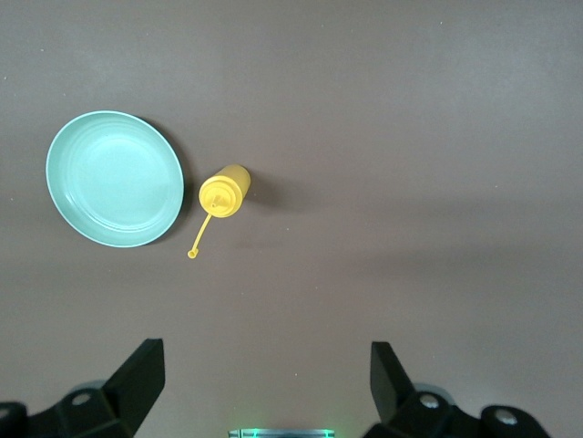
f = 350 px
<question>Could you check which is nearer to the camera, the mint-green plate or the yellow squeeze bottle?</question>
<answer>the yellow squeeze bottle</answer>
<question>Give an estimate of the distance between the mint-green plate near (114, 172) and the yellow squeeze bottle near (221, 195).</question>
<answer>around 24.2 cm</answer>
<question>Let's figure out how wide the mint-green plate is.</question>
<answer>around 19.9 cm</answer>
